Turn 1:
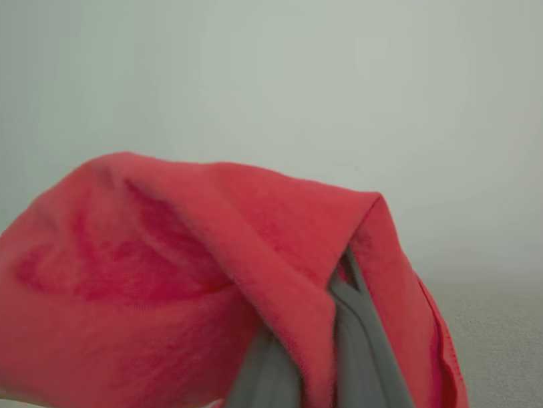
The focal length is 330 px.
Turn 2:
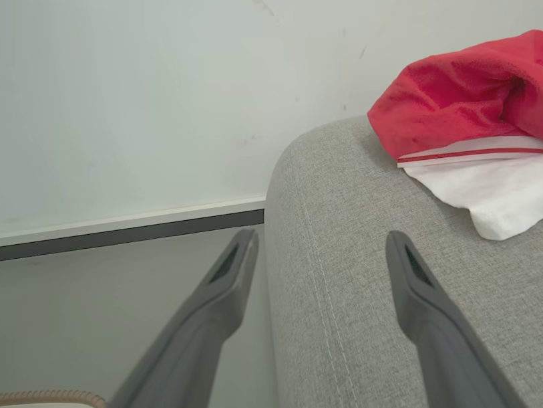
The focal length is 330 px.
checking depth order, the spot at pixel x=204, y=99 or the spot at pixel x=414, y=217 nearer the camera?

spot at pixel x=414, y=217

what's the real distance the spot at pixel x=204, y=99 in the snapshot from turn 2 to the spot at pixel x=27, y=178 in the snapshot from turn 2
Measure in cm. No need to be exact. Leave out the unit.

37

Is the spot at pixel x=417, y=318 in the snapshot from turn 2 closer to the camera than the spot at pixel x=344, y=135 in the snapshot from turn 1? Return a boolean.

True

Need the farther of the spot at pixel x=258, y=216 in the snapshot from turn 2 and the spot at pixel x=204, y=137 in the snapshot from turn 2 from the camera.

spot at pixel x=258, y=216 in the snapshot from turn 2

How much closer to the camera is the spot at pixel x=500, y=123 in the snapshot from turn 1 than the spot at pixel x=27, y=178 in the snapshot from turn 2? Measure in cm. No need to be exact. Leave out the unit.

16

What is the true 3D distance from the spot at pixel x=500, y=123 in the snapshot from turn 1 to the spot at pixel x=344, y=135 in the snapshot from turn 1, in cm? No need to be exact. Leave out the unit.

28

